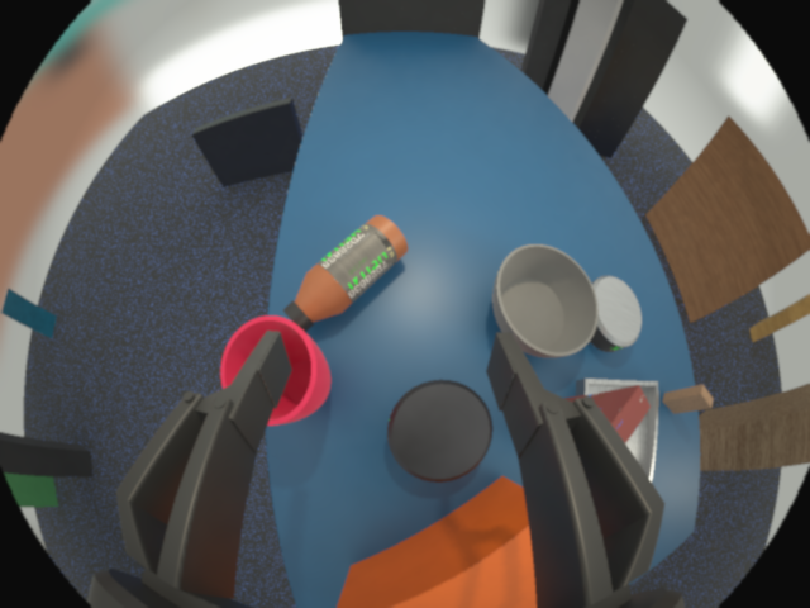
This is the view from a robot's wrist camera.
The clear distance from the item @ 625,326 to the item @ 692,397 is 109 millimetres.
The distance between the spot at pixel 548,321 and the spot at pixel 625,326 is 94 millimetres.
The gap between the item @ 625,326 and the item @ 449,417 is 147 millimetres.
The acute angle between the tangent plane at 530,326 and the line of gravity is 90°.
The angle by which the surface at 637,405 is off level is 0°.
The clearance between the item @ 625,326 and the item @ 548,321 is 6 millimetres.
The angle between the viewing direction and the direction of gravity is 22°.
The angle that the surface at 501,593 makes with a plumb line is 90°.
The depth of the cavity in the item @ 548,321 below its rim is 43 millimetres.
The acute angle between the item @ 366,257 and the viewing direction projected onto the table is 40°.
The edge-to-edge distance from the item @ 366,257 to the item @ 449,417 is 92 millimetres.
